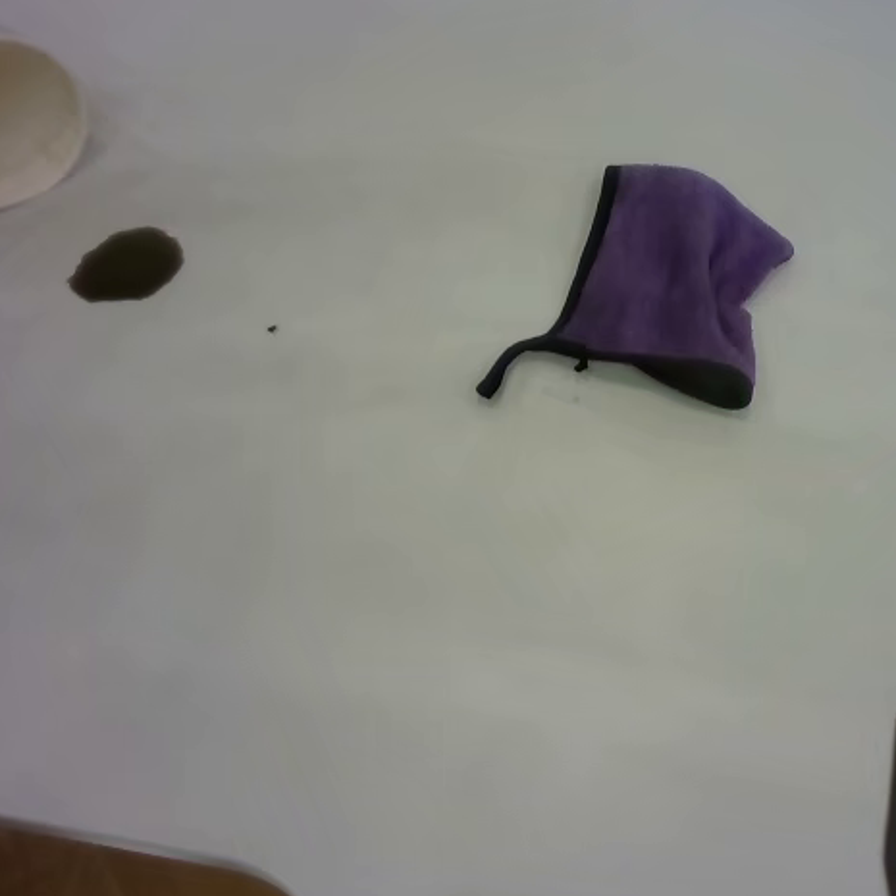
Q1. Looking at this photo, what's the depth of the rag seen at (677, 282)?
A1. 57.0 cm

Q2. how wide the stain seen at (126, 263) is?
A2. 5.2 cm

Q3. Could you work out the distance between the stain seen at (126, 263) and the rag seen at (677, 282)?
A3. 27.1 cm

